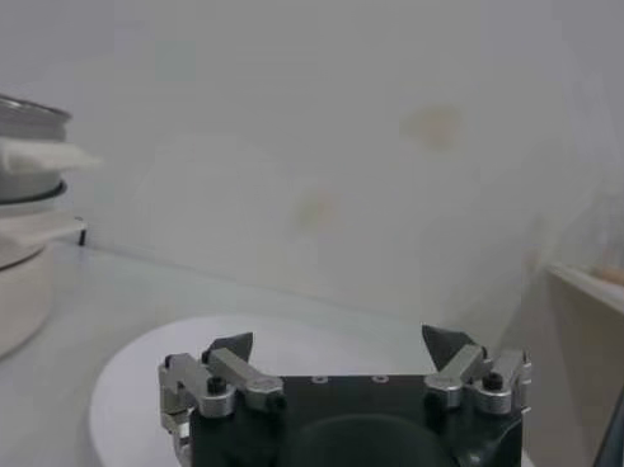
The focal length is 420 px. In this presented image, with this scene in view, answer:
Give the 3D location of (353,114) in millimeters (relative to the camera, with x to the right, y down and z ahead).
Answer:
(64, -180, 638)

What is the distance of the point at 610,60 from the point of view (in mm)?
610

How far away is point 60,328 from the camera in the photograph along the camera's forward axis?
1.473 ft

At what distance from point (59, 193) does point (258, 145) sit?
1.023 feet

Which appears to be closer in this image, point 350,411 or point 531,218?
point 350,411

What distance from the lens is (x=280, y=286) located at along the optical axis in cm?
69.4

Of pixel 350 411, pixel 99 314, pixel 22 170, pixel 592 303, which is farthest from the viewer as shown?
pixel 592 303

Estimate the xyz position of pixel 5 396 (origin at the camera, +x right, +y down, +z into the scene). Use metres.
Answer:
(-0.248, 0.132, 0.338)

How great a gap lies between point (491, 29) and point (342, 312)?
18.87 inches

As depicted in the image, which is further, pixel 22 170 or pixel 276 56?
pixel 276 56

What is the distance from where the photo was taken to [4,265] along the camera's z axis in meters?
0.35

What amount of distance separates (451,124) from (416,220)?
155 mm

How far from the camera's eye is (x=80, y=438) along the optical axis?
314 mm

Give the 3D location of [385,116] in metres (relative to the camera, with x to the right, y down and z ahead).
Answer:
(0.112, -0.178, 0.637)

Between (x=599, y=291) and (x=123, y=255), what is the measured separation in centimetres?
70.9

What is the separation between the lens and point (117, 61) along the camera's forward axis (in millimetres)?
642

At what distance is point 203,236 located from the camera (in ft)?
2.23

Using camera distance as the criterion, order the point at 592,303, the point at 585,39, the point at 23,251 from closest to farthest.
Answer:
the point at 23,251 → the point at 585,39 → the point at 592,303

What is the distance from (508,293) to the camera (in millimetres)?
688

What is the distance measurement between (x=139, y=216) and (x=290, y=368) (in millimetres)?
378

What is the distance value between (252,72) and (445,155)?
1.049 ft

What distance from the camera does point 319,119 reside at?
0.64 m

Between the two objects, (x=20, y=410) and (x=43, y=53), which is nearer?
(x=20, y=410)
